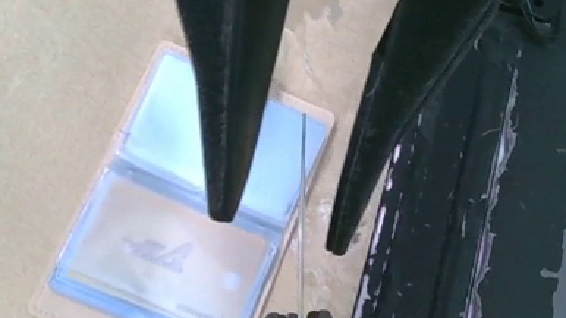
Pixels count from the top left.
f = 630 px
Question: What would you say the width of the gold credit card is? Report lengths in millimeters. Format: JSON
Answer: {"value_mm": 54}

Question: wondering how long the gold credit card is
Report lengths in millimeters. Format: JSON
Answer: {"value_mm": 91}

